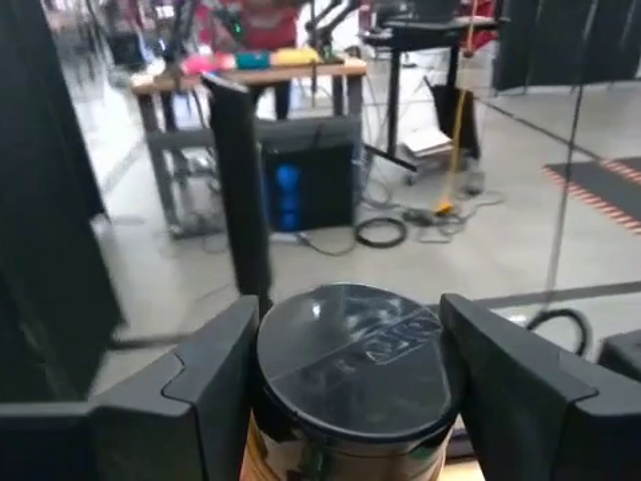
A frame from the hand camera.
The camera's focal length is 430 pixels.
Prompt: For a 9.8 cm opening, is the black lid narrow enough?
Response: Yes.

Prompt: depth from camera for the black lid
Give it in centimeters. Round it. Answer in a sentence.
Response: The camera is separated from the black lid by 8 cm.

